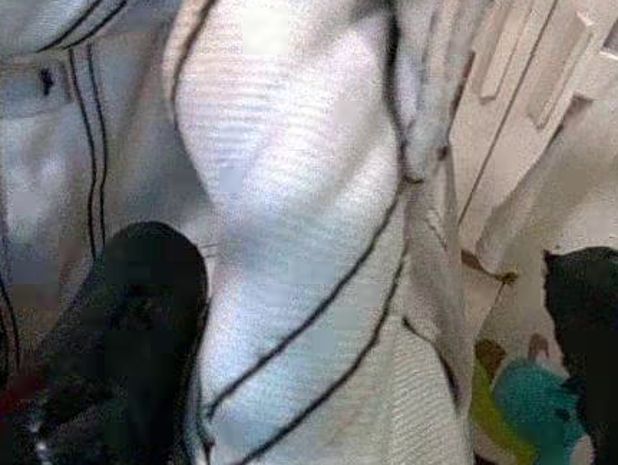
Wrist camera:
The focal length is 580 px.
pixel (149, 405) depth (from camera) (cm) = 7.0
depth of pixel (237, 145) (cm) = 6.4
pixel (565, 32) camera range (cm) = 55.9
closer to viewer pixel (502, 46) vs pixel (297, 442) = pixel (297, 442)
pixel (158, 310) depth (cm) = 7.6
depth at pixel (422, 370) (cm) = 8.5
